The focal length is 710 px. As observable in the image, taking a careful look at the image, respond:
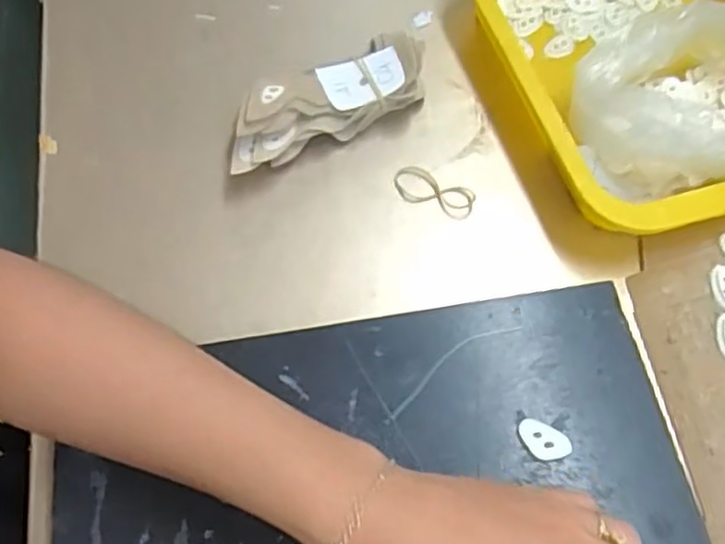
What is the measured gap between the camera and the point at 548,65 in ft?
1.613

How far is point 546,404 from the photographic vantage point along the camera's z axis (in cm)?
35.9

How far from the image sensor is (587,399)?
0.360 m

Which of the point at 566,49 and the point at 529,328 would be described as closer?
the point at 529,328

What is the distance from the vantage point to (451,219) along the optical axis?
0.437m

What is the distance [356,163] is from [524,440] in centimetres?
20.5

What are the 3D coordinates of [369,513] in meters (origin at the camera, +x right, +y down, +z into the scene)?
(0.003, 0.093, 0.271)

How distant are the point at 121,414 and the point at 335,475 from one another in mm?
90

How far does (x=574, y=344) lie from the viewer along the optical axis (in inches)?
14.78

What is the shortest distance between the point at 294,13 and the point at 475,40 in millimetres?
132

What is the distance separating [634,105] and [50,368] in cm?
34.0

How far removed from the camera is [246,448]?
27.7 cm

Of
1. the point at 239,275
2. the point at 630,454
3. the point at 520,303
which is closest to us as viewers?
the point at 630,454

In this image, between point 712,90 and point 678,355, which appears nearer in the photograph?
point 678,355

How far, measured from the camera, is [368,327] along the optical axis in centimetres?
37.9

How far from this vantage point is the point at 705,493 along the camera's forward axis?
0.359 m

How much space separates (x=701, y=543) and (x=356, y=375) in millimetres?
182

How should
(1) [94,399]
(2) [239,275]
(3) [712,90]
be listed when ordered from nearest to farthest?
(1) [94,399] < (2) [239,275] < (3) [712,90]

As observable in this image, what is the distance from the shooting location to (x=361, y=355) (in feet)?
1.219

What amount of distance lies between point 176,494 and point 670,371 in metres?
0.268

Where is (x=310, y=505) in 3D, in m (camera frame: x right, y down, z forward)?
(-0.020, 0.091, 0.274)

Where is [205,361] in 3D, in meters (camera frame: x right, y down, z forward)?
(-0.068, 0.039, 0.306)
